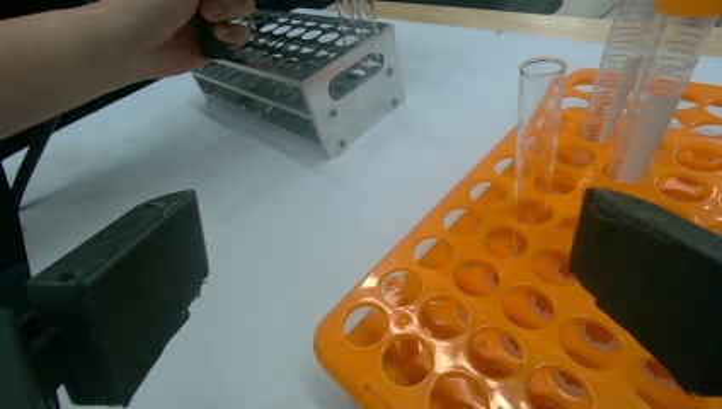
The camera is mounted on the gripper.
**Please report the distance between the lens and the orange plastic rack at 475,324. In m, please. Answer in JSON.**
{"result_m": 0.139}

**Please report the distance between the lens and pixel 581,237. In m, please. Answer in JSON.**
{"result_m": 0.082}

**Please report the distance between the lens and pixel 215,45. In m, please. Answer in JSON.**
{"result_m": 0.320}

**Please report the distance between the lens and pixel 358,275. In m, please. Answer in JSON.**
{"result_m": 0.228}

